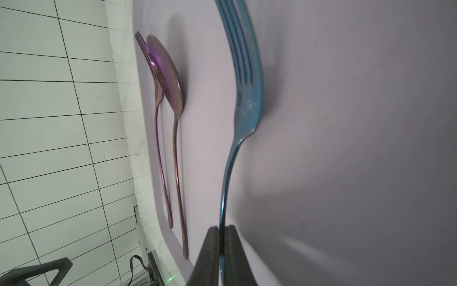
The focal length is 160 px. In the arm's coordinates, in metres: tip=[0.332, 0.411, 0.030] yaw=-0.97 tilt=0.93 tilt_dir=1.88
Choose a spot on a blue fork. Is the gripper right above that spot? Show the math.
Blue fork: pixel (244, 104)
Going straight down, the gripper lands at: (235, 227)
Error right in the picture ≈ 0.012 m
Error up in the picture ≈ 0.071 m
Picture right, in the arm's axes = (cos(yaw), sin(yaw)) = (cos(-0.97), sin(-0.97)) = (0.565, -0.825)
Picture up, in the arm's axes = (-sin(yaw), cos(yaw)) = (0.825, 0.565)
Move = error right × picture right + error up × picture up = 0.012 × (0.565, -0.825) + 0.071 × (0.825, 0.565) = (0.065, 0.030) m
New position = tip + move = (0.332, 0.411) + (0.065, 0.030) = (0.397, 0.441) m
Length of the move = √(0.065² + 0.030²) = 0.072 m
Lined up (within 0.02 m)? 0.072 ≥ 0.02, so no
